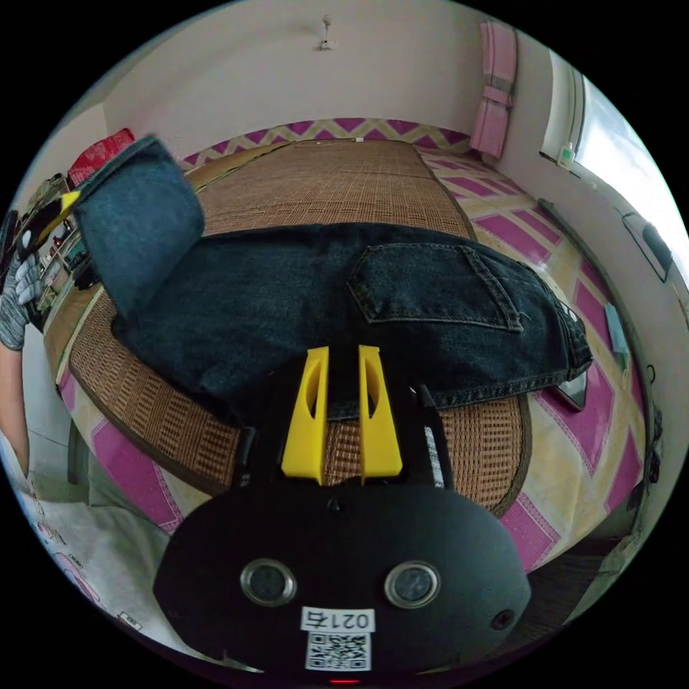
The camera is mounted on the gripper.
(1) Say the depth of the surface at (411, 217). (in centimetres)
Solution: 38.7 centimetres
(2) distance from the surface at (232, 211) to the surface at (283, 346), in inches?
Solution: 21.2 inches
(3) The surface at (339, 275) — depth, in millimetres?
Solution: 259 millimetres
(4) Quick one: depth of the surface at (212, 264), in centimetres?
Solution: 29.5 centimetres
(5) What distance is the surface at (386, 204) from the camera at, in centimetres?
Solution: 42.3 centimetres
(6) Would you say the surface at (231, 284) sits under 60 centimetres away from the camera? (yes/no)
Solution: yes
